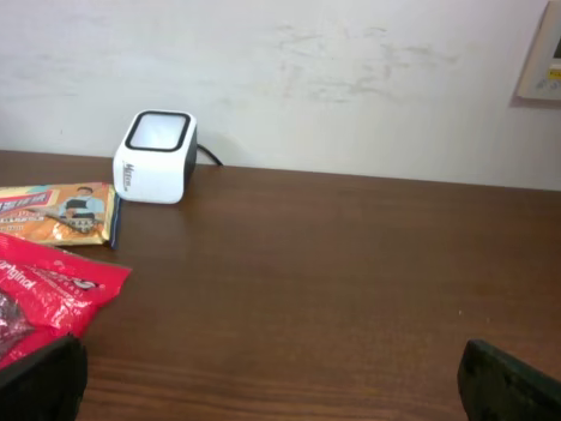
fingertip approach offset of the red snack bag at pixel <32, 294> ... 16.0 centimetres
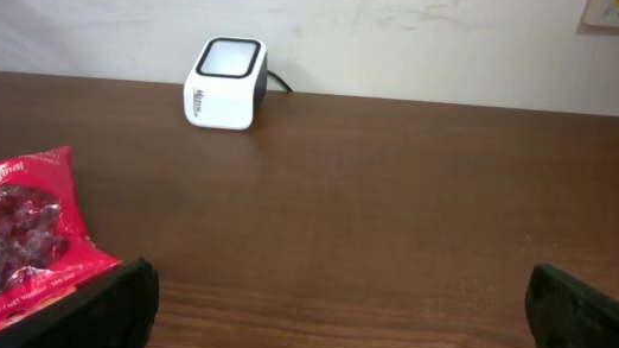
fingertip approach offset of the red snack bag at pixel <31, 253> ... 12.7 centimetres
